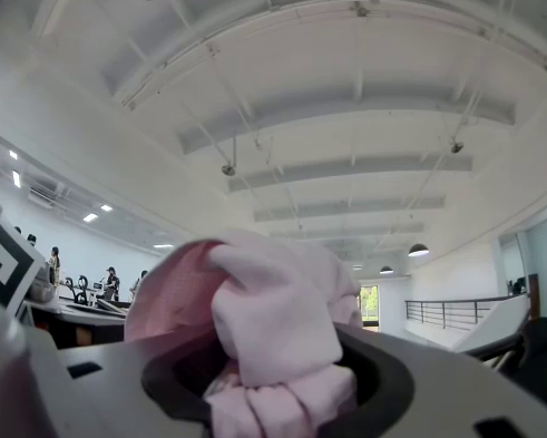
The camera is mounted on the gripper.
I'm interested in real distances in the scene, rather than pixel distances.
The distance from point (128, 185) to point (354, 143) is 11.3 feet.
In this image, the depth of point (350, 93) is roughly 6.0 feet.
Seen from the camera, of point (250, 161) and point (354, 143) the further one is point (250, 161).
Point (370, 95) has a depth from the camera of 5.9 feet.
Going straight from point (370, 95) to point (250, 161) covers 7.6 feet.
